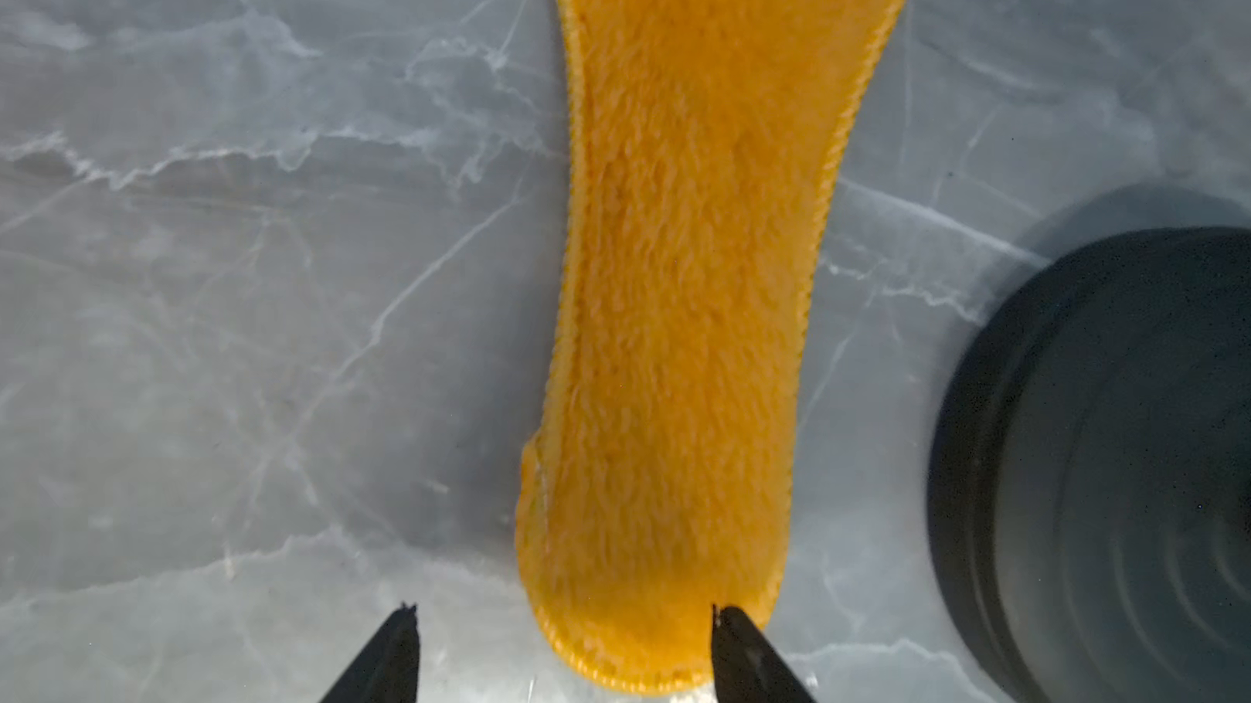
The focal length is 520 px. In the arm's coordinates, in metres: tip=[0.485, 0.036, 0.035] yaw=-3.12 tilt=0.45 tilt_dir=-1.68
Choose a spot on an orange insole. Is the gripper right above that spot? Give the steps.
Orange insole: at (684, 249)
Where the gripper would land: (566, 604)
Error right in the image ≈ 0.023 m
Error up in the image ≈ 0.069 m
Image right, in the arm's axes = (cos(yaw), sin(yaw)) = (cos(-3.12), sin(-3.12)) = (-1.000, -0.022)
Image up, in the arm's axes = (-sin(yaw), cos(yaw)) = (0.022, -1.000)
Move = error right × image right + error up × image up = 0.023 × (-1.000, -0.022) + 0.069 × (0.022, -1.000) = (-0.021, -0.070) m
Goal = tip + move = (0.485, 0.036) + (-0.021, -0.070) = (0.464, -0.034) m
Length of the move = √((-0.021)² + (-0.070)²) = 0.073 m
Lined up (within 0.02 m)? 0.073 ≥ 0.02, so no
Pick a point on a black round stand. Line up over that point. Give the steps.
Black round stand: at (1124, 491)
Where the gripper would land: (566, 604)
Error right in the image ≈ 0.118 m
Error up in the image ≈ 0.021 m
Image right, in the arm's axes = (cos(yaw), sin(yaw)) = (cos(-3.12), sin(-3.12)) = (-1.000, -0.022)
Image up, in the arm's axes = (-sin(yaw), cos(yaw)) = (0.022, -1.000)
Move = error right × image right + error up × image up = 0.118 × (-1.000, -0.022) + 0.021 × (0.022, -1.000) = (-0.118, -0.024) m
Goal = tip + move = (0.485, 0.036) + (-0.118, -0.024) = (0.367, 0.012) m
Length of the move = √((-0.118)² + (-0.024)²) = 0.120 m
Lined up before the move (within 0.02 m)? 0.120 ≥ 0.02, so no
